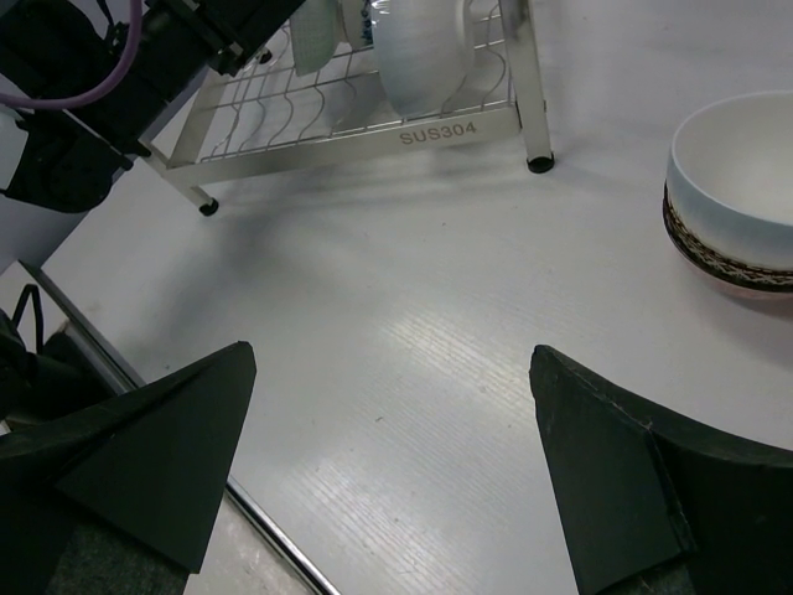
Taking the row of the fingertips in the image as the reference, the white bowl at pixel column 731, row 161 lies above it.
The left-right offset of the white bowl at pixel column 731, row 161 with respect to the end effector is 19.8cm right.
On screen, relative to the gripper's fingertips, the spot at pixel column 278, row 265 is higher.
